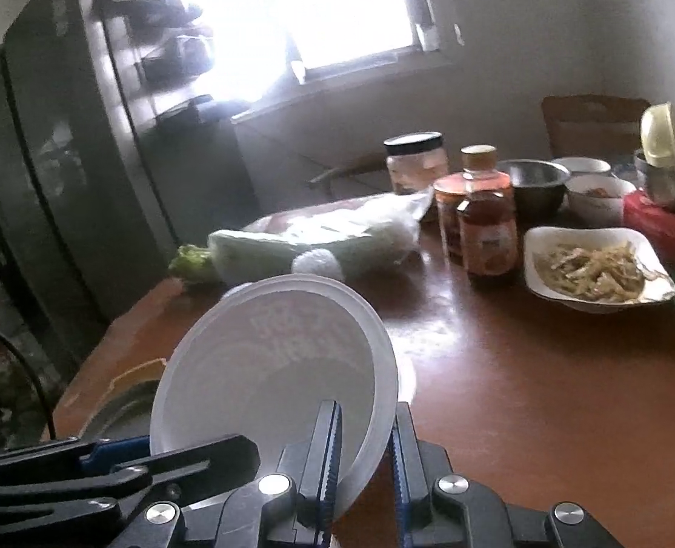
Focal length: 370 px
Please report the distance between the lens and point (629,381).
Roughly 22.4 cm from the viewpoint.
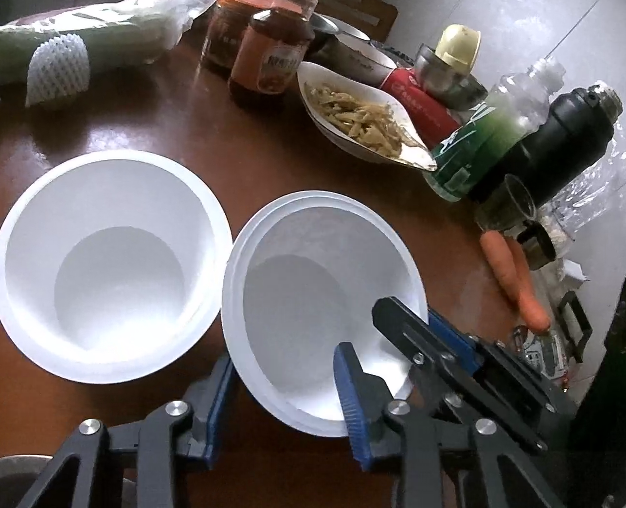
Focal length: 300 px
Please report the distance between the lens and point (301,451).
Roughly 13.8 cm from the viewpoint.
